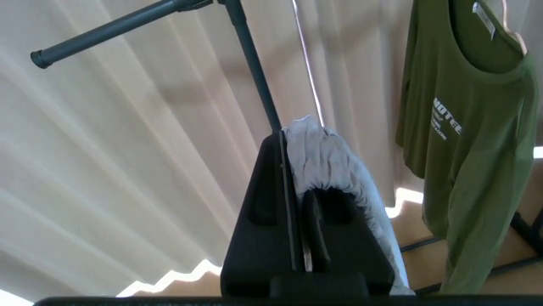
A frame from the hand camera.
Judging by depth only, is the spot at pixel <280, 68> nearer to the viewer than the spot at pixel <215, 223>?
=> Yes.
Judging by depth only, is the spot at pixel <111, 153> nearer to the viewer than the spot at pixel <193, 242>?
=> Yes.
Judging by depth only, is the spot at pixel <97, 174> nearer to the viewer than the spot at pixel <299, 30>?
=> No.
